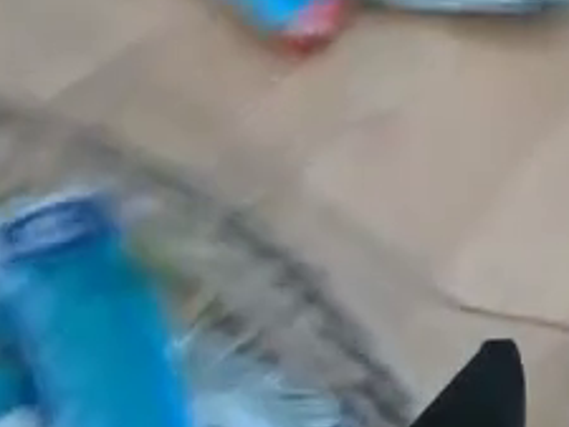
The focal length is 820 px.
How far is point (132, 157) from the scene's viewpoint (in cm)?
29.6

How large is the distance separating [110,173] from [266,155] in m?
0.05

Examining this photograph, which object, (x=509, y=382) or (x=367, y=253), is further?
(x=367, y=253)

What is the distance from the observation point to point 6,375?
224 mm

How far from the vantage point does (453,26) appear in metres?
0.36

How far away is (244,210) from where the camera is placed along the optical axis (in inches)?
11.60

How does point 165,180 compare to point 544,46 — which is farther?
point 544,46

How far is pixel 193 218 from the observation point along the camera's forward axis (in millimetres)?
288

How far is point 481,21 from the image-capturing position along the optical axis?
36.3 centimetres

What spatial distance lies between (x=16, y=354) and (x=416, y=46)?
0.656 feet

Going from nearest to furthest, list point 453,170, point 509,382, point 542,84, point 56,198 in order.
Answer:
point 509,382 → point 56,198 → point 453,170 → point 542,84

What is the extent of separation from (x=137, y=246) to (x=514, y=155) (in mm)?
153

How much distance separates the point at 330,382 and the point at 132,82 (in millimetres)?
130

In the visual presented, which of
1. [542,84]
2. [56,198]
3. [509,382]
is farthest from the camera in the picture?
[542,84]

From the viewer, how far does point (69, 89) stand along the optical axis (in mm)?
307

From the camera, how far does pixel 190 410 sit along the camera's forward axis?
0.23 m

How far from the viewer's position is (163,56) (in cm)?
32.1

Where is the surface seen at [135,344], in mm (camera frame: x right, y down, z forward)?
(-38, 35, 232)

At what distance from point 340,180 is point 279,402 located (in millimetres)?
90

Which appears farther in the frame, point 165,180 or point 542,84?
point 542,84

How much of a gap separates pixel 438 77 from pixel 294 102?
6.5 cm

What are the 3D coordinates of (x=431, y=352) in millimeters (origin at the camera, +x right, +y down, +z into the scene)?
(51, 48, 281)

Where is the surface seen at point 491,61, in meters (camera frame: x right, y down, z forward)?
(0.091, -0.067, 0.352)
